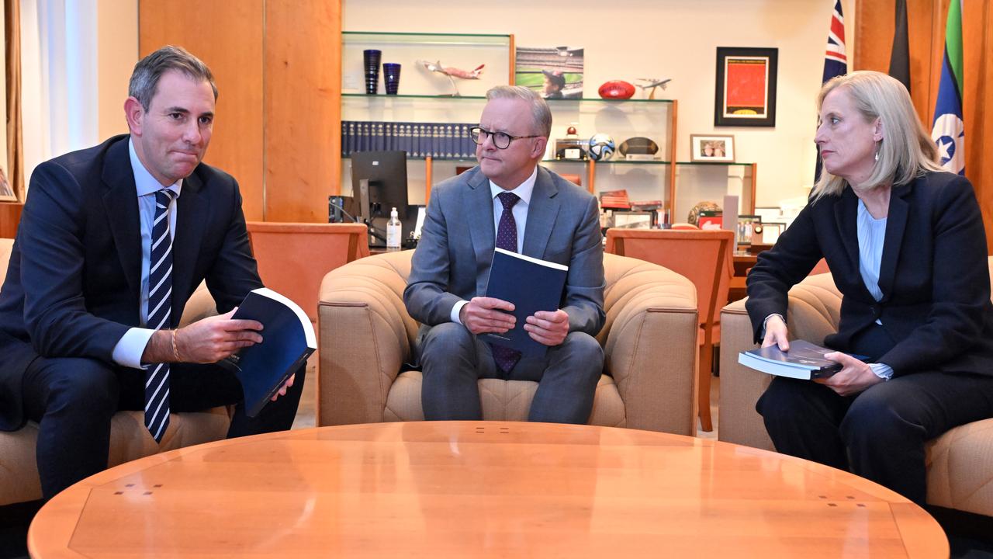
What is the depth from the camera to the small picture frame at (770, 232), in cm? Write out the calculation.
Edge pixels: (752, 228), (785, 228)
True size parallel to the image plane ≈ 20.4 cm
Size in the image = 785 - 752 = 33 px
Focal length ≈ 900 px
Distance = focal length · true size / size in the image = 900 · 20.4 / 33 = 556.4 cm
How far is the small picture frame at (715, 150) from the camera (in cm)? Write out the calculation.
Edge pixels: (691, 147), (734, 148)
True size parallel to the image plane ≈ 29.8 cm
Size in the image = √((734 - 691)² + (148 - 147)²) = 43 px
Distance = focal length · true size / size in the image = 900 · 29.8 / 43 = 623.7 cm
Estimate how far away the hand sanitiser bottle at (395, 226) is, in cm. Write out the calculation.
Edge pixels: (393, 206), (393, 250)
True size parallel to the image plane ≈ 22.3 cm
Size in the image = 250 - 206 = 44 px
Distance = focal length · true size / size in the image = 900 · 22.3 / 44 = 456.1 cm
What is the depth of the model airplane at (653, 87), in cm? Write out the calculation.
Edge pixels: (635, 83), (669, 82)
True size parallel to the image plane ≈ 23.8 cm
Size in the image = √((669 - 635)² + (83 - 82)²) = 34 px
Distance = focal length · true size / size in the image = 900 · 23.8 / 34 = 630.0 cm
